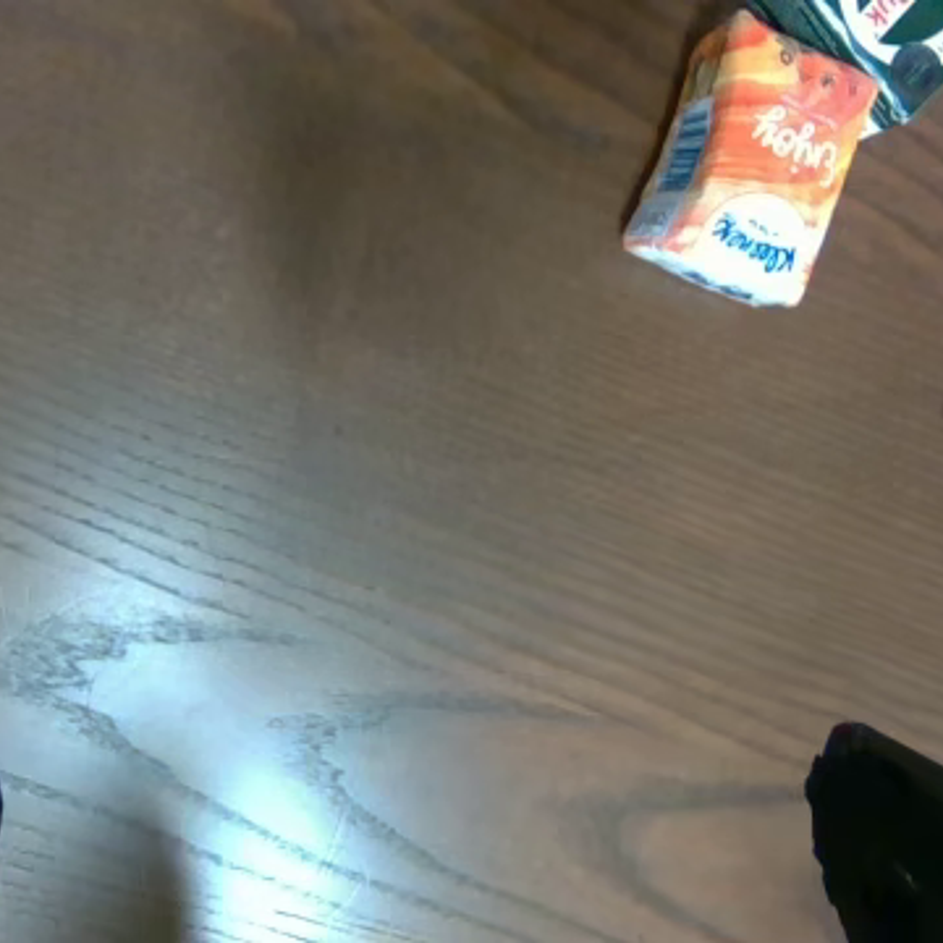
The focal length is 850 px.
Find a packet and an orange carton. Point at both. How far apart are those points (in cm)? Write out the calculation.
Packet: at (910, 40), depth ≈ 25.4 cm
Orange carton: at (732, 221), depth ≈ 25.1 cm
Gap across the image ≈ 7.9 cm
Depth gap = 25.4 − 25.1 = 0.3 cm
Straight-line distance = √(gap across the image² + depth gap²) = √(7.9² + 0.3²) = 7.9 cm
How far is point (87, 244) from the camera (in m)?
0.26
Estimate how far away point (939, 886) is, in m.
0.07
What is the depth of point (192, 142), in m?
0.26
